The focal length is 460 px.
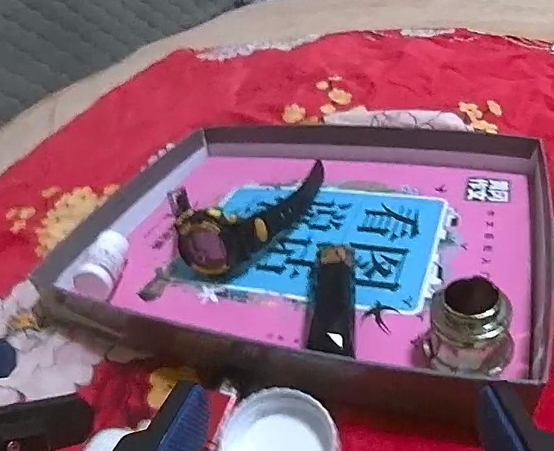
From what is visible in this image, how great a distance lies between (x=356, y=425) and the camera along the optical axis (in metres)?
0.188

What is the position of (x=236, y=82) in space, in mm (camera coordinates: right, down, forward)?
(-59, -197, 615)

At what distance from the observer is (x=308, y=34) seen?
31.52 inches

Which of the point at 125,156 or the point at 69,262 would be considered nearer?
the point at 69,262

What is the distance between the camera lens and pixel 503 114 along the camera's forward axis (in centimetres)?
41.5

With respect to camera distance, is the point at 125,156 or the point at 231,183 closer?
the point at 231,183

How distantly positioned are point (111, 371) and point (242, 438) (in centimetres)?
10.4

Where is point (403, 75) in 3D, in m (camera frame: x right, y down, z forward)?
(0.144, -0.179, 0.509)

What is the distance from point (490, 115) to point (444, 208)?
6.88 inches

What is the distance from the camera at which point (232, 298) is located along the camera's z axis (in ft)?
0.876

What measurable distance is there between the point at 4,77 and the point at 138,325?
2.538ft

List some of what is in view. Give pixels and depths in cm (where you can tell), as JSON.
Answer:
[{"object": "black lighter", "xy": [331, 311], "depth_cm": 21.2}, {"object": "black watch", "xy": [236, 232], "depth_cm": 27.1}, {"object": "metal fitting", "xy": [468, 326], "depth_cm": 17.5}, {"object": "white pill bottle", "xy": [102, 264], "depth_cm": 28.4}, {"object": "shallow grey box", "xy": [540, 232]}]

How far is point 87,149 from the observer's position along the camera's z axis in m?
0.524

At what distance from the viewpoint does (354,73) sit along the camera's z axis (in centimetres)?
51.8

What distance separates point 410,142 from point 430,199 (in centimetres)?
6.3

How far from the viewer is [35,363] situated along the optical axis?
0.863 ft

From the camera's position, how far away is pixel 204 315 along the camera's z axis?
261 mm

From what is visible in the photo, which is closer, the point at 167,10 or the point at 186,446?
the point at 186,446
